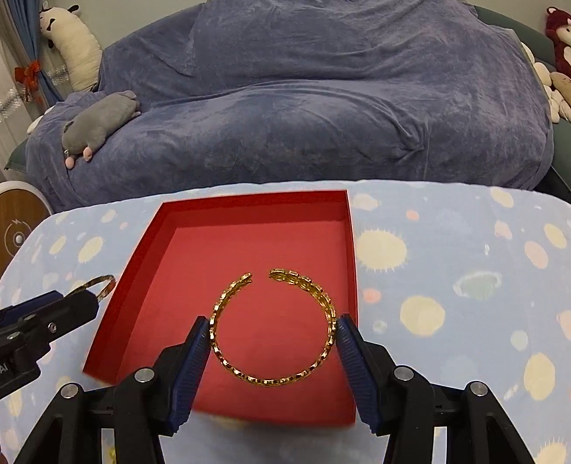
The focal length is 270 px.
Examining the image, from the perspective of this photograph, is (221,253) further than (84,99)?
No

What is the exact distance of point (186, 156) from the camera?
813 millimetres

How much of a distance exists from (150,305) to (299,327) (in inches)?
6.89

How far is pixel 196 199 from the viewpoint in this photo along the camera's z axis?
333mm

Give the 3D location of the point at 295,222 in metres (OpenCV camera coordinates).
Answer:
(0.012, -0.012, 0.342)

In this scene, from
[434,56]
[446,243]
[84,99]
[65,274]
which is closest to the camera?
[446,243]

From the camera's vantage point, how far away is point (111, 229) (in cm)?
40.8

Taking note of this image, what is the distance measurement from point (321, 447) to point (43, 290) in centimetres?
48.9

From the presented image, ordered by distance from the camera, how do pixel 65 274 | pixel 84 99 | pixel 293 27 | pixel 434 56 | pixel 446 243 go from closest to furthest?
pixel 446 243 < pixel 65 274 < pixel 434 56 < pixel 293 27 < pixel 84 99

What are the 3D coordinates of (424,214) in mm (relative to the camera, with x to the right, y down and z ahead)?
(185, -26, 326)

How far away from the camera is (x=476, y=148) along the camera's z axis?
67.9cm

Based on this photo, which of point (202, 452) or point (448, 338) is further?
point (448, 338)

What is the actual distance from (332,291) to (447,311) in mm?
122

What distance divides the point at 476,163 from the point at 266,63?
0.880m

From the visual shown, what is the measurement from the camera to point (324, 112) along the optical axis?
0.746m

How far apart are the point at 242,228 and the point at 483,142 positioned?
81.5 cm

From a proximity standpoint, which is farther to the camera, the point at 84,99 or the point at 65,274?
the point at 84,99

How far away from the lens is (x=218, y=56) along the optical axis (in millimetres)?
1004

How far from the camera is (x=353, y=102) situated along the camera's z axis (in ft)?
2.465

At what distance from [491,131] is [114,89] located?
178.7cm

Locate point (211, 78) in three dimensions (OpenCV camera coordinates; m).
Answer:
(-0.321, -0.701, 1.054)

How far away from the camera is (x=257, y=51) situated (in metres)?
0.967

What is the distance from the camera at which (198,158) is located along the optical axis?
81.3 cm
